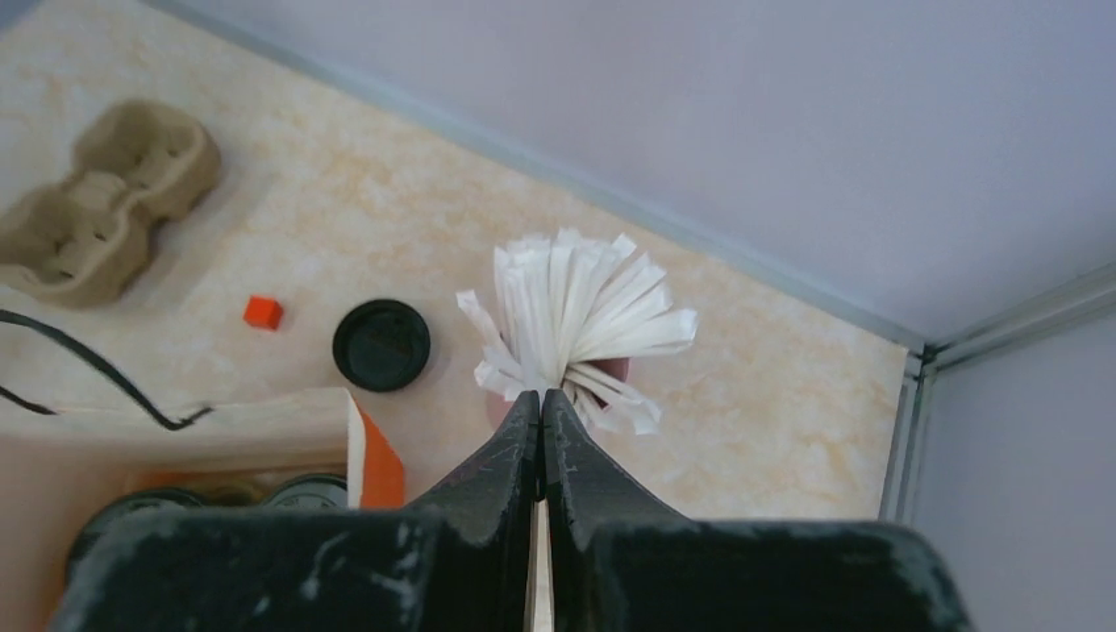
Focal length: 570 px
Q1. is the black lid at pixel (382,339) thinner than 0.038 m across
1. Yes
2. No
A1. 2. No

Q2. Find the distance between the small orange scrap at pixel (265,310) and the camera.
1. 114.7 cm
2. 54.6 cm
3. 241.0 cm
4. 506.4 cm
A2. 2. 54.6 cm

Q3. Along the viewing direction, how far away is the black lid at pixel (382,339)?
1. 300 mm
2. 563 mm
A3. 2. 563 mm

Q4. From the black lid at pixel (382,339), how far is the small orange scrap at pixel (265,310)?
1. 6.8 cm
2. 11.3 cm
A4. 2. 11.3 cm

